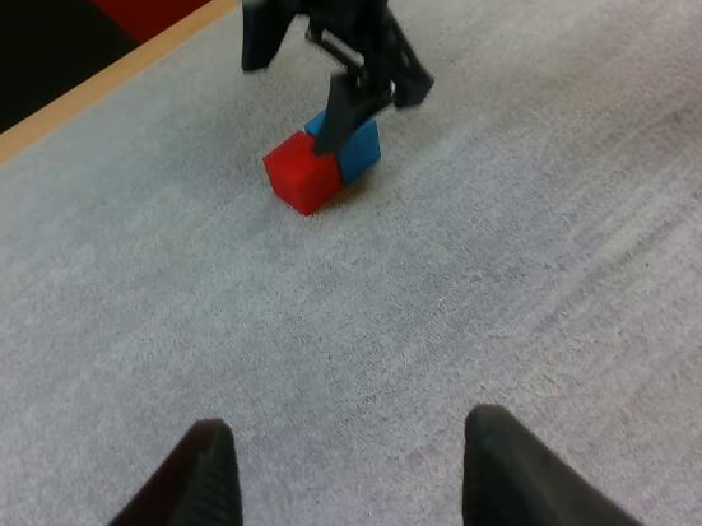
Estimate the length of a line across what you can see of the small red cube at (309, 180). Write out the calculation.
Physical size ≈ 5.4 cm
Endpoints: (281, 143), (326, 202)
Size in the image = √((326 − 281)² + (202 − 143)²) = 74 px
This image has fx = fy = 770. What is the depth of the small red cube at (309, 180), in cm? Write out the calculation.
Depth = focal length × physical size / size in the image = 770 × 5.4 / 74 = 56.2 cm
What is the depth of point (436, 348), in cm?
48.1
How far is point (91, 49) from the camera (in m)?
1.03
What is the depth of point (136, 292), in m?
0.55
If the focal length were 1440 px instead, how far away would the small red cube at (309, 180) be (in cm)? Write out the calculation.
Depth = focal length × physical size / size in the image = 1440 × 5.4 / 74 = 105.1 cm
